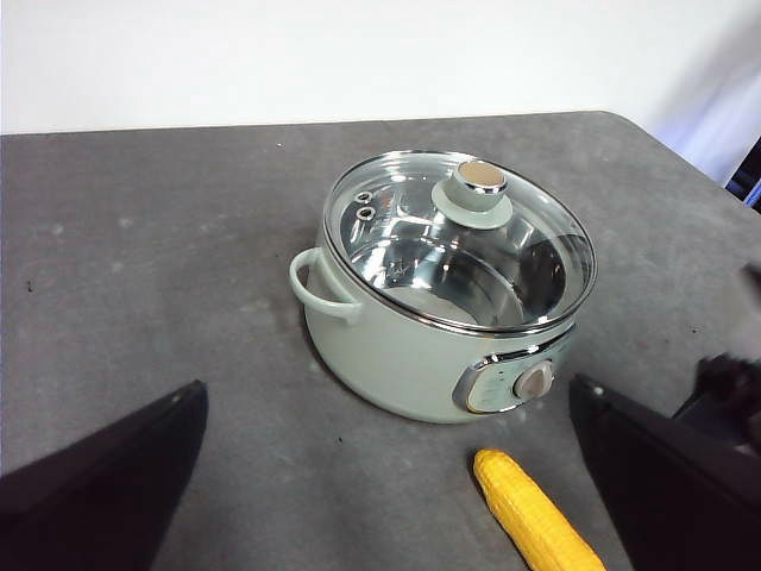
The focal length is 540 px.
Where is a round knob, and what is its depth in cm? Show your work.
Position in the image: (535, 381)
Opposite edges: (520, 397), (551, 366)
Size in the image = sqrt((551 - 520)**2 + (397 - 366)**2) = 44 px
True size ~ 3.5 cm
Depth = focal length * true size / size in the image = 540 * 3.5 / 44 = 43.0 cm
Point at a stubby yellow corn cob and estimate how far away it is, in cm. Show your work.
Position in the image: (551, 546)
Opposite edges: (511, 535), (551, 502)
Size in the image = sqrt((551 - 511)**2 + (535 - 502)**2) = 52 px
True size ~ 3.8 cm
Depth = focal length * true size / size in the image = 540 * 3.8 / 52 = 39.5 cm
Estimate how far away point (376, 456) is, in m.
0.456
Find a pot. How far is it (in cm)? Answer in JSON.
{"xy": [450, 280], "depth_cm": 59.3}
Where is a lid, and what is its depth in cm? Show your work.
Position in the image: (453, 219)
Opposite edges: (335, 188), (584, 297)
Size in the image = sqrt((584 - 335)**2 + (297 - 188)**2) = 272 px
True size ~ 23.1 cm
Depth = focal length * true size / size in the image = 540 * 23.1 / 272 = 45.9 cm
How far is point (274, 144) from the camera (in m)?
0.782
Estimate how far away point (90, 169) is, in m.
0.655
